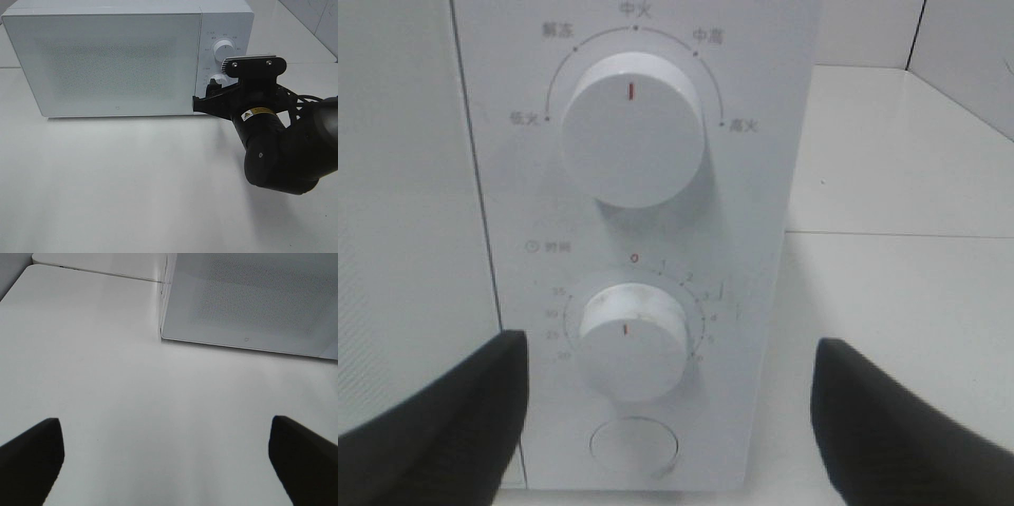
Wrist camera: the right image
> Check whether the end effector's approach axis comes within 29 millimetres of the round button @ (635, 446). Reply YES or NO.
NO.
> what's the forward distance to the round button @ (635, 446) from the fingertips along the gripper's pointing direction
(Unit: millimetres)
52 millimetres.
